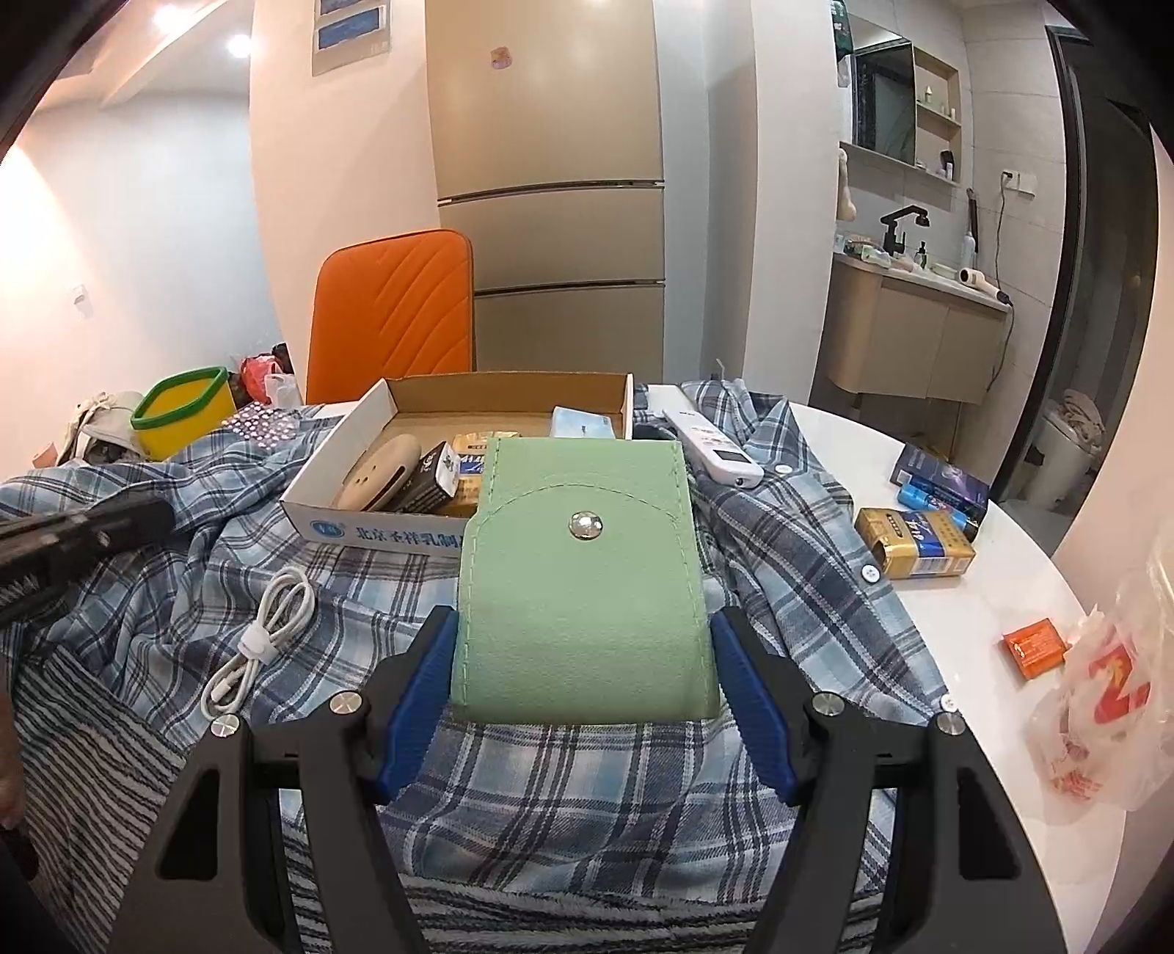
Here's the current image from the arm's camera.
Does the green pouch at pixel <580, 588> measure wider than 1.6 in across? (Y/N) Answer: Y.
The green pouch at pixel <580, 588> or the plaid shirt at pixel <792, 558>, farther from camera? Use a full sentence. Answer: Of the two, the green pouch at pixel <580, 588> and the plaid shirt at pixel <792, 558>, the farther is the plaid shirt.
